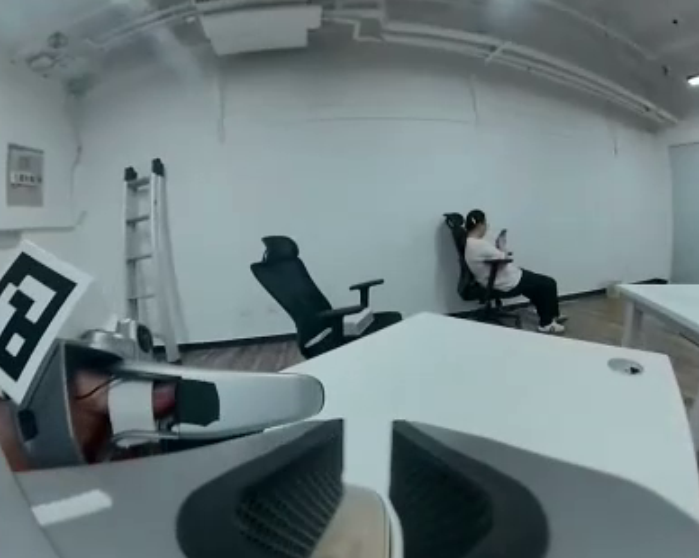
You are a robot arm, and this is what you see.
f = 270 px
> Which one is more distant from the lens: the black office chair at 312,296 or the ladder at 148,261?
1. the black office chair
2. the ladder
2
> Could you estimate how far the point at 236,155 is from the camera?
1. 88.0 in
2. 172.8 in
1
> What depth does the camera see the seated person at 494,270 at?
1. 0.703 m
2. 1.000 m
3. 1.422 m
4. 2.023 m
4
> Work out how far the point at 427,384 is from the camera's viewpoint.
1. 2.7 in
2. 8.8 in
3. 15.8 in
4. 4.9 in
3
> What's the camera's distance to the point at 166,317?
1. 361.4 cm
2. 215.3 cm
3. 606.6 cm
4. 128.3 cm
2
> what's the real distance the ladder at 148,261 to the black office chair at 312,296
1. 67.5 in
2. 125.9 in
1
